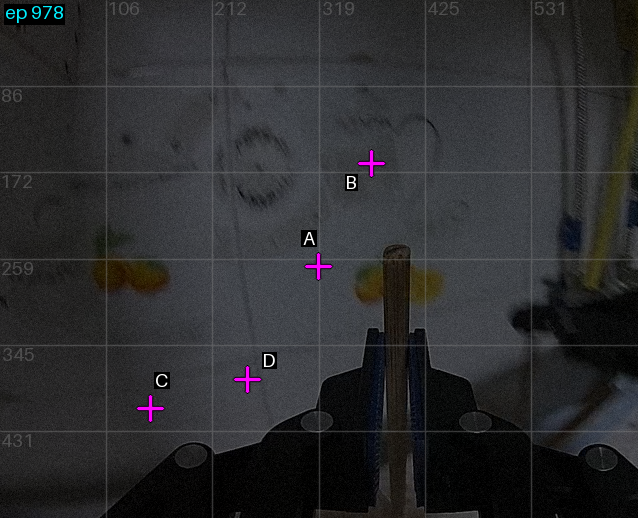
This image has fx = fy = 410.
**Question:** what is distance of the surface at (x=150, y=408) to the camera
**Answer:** approx. 33.2 centimeters

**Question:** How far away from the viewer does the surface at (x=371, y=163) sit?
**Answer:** approx. 35.1 centimeters

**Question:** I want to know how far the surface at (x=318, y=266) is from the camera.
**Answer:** approx. 35.7 centimeters

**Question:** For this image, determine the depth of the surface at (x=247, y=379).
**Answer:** approx. 35.8 centimeters

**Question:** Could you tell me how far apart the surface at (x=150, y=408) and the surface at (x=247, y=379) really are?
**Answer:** approx. 9.6 centimeters

